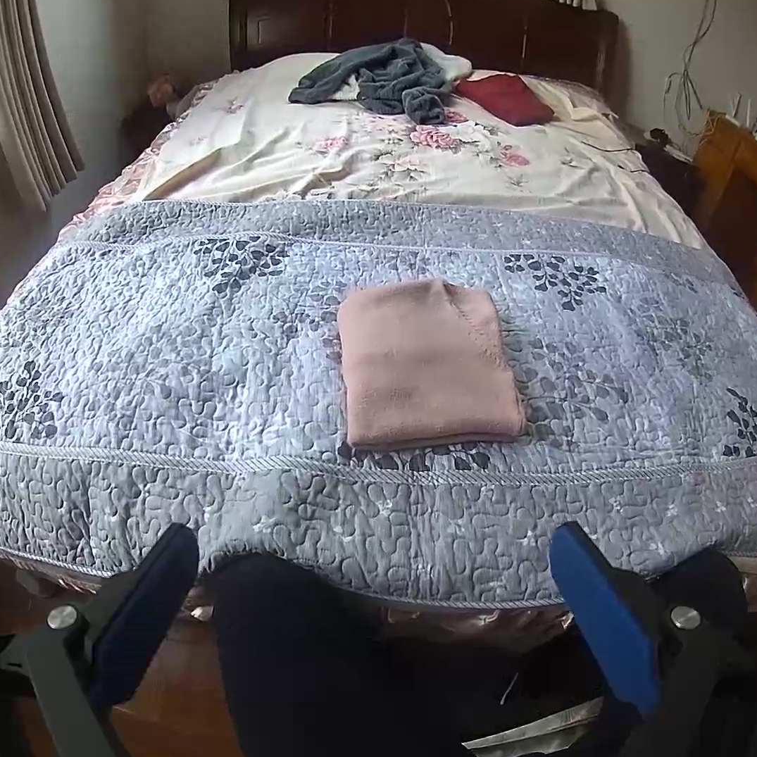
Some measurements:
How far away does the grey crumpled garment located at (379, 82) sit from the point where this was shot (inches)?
46.2
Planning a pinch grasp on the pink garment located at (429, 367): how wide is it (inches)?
8.7
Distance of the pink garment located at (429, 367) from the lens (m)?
0.536
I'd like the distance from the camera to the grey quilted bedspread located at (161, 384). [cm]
54.0
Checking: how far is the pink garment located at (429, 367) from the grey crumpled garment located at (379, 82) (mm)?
1249
